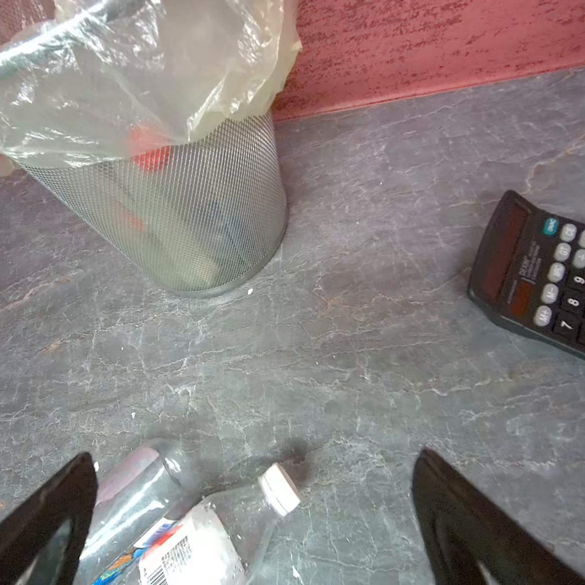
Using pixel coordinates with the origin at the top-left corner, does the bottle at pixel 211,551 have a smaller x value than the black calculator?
yes
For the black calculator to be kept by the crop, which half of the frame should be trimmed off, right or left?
left
